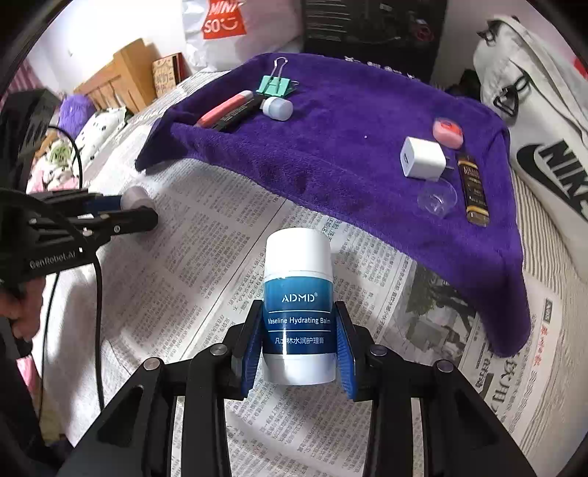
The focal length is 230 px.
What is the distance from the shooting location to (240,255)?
0.476 ft

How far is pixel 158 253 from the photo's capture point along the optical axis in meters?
0.150

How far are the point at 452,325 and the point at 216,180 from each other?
0.685ft

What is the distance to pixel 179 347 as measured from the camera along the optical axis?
0.390 ft

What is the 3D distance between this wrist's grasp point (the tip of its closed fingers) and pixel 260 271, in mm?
35

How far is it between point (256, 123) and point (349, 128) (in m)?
0.092

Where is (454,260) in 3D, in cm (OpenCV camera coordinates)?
(9.1, 0.6, 11.0)

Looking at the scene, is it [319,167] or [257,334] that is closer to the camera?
[257,334]

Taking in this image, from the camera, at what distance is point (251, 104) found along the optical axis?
0.663 ft

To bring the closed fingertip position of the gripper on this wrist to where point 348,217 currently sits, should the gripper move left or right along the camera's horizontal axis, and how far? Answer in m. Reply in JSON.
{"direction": "right", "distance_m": 0.031}

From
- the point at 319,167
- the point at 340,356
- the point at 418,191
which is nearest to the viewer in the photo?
the point at 340,356

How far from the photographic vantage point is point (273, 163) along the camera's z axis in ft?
0.447

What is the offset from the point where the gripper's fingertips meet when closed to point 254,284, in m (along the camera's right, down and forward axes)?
(-0.028, -0.015, 0.007)

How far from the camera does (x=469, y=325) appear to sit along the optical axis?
112 mm

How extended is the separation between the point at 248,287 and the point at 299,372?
64mm

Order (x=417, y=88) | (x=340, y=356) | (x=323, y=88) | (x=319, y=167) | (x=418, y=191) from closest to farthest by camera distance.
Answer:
(x=340, y=356), (x=319, y=167), (x=418, y=191), (x=417, y=88), (x=323, y=88)

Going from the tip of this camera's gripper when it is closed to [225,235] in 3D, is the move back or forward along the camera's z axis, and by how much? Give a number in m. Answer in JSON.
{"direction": "forward", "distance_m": 0.024}

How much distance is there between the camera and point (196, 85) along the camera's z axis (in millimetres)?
285

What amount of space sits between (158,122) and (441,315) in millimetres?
282

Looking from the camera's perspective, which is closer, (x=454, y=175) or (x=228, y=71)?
(x=454, y=175)

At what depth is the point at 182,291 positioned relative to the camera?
0.136 metres

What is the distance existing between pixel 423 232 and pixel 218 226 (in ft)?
0.446

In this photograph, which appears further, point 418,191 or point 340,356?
point 418,191

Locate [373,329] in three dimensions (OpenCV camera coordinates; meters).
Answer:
(0.043, 0.046, 0.121)

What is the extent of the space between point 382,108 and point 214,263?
23.1 centimetres

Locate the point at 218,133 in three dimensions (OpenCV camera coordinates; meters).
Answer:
(-0.062, -0.089, 0.149)

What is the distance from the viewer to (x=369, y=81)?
0.210m
